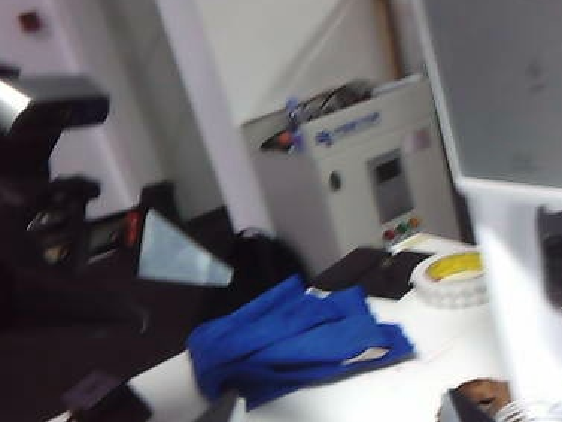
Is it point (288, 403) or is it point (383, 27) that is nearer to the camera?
point (288, 403)

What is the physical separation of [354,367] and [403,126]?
1369 millimetres

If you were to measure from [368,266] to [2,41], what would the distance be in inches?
115.24

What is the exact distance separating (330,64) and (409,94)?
43.4cm

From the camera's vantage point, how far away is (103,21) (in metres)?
3.48

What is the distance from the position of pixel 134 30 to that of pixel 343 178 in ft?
6.79

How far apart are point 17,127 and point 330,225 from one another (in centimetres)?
156.4

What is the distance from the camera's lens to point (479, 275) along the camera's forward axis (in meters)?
0.72

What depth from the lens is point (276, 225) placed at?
2.23 m

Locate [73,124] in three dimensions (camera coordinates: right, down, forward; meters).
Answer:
(-0.116, -0.048, 0.394)

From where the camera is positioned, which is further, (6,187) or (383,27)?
(383,27)

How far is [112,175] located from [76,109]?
3306mm

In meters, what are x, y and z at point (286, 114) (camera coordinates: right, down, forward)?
(0.019, -0.289, 2.029)

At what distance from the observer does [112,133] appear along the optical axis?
359.5cm

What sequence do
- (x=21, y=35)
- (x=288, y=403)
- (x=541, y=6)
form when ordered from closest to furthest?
(x=541, y=6) → (x=288, y=403) → (x=21, y=35)

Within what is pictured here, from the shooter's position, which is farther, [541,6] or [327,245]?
[327,245]

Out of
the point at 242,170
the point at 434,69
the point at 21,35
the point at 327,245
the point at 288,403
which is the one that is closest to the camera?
the point at 434,69

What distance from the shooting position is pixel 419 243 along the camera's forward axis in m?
0.91

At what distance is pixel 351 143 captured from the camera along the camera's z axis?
1.87 m

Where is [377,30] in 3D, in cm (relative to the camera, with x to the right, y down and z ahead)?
(33.4, -62.1, 233.5)

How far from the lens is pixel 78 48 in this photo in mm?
3450

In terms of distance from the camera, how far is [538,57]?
35.0 centimetres

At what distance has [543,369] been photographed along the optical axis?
0.48 m
